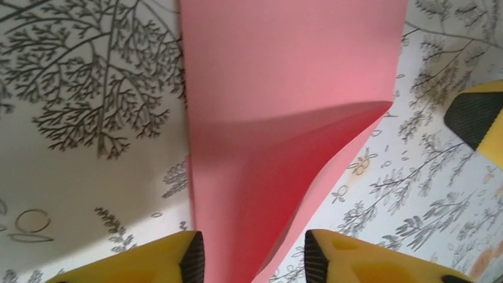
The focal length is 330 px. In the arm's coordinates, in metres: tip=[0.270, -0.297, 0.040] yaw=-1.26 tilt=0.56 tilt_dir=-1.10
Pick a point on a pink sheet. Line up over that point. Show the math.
Pink sheet: at (293, 10)
Spot straight below the gripper: (218, 204)
Offset right in the picture: about 0.030 m
Offset up in the picture: about 0.063 m
Picture right, in the arm's axes = (cos(yaw), sin(yaw)) = (cos(-1.26), sin(-1.26)) = (0.306, -0.952)
Picture up, in the arm's axes = (-sin(yaw), cos(yaw)) = (0.952, 0.306)
Move = offset right * picture right + offset up * picture up = 0.030 * (0.306, -0.952) + 0.063 * (0.952, 0.306) = (0.069, -0.009) m
Target = tip + move = (0.270, -0.297) + (0.069, -0.009) = (0.339, -0.306) m
Length of the move = sqrt(0.069^2 + (-0.009)^2) = 0.070 m
Already lined up (within 0.02 m)? 0.070 >= 0.02, so no
